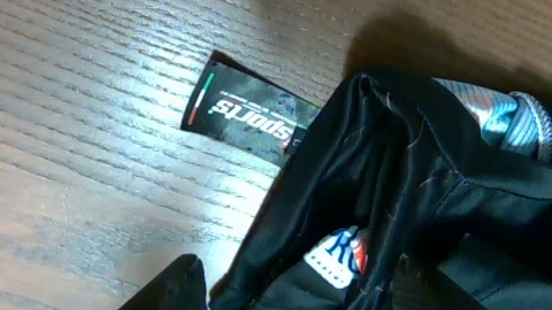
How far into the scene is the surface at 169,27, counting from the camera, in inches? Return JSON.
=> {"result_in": 5.9}
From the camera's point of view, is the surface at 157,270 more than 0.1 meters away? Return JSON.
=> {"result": true}
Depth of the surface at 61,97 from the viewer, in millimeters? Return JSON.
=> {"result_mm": 162}
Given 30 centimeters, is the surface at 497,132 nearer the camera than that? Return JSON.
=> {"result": true}
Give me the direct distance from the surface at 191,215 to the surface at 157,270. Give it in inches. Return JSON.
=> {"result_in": 1.4}
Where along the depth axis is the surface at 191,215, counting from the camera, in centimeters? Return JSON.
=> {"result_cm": 19.0}
